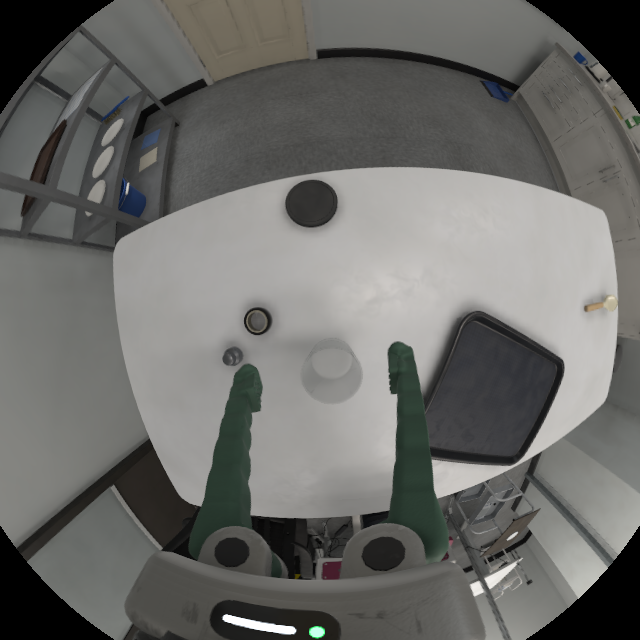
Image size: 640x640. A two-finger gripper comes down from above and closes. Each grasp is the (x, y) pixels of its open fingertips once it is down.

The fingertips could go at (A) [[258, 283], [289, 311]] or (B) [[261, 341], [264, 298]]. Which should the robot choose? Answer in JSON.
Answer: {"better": "B", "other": "misses"}

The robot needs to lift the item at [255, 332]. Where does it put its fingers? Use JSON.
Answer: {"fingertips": [[254, 301], [265, 339]]}

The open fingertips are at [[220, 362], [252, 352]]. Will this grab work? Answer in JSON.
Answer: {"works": true}

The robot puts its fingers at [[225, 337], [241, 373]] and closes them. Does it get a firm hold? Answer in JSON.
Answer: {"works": true}

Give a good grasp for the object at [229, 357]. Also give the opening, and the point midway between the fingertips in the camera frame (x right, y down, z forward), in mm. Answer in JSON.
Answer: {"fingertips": [[224, 336], [244, 374]], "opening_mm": 76, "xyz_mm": [-150, 62, 378]}

